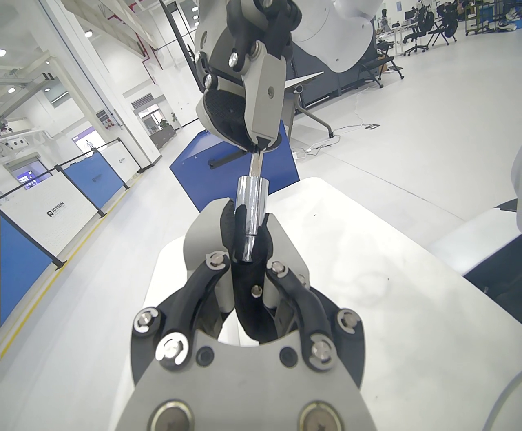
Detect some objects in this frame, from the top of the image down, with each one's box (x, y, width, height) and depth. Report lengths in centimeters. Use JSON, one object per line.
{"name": "black office chair", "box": [355, 38, 49, 51], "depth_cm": 336.4}
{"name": "blue partition panel", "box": [170, 122, 129, 89], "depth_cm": 70.2}
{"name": "white partition panel", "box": [100, 142, 40, 40], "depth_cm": 502.8}
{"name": "blue partition panel", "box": [64, 153, 59, 55], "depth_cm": 401.2}
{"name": "white partition panel", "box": [1, 173, 96, 82], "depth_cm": 292.4}

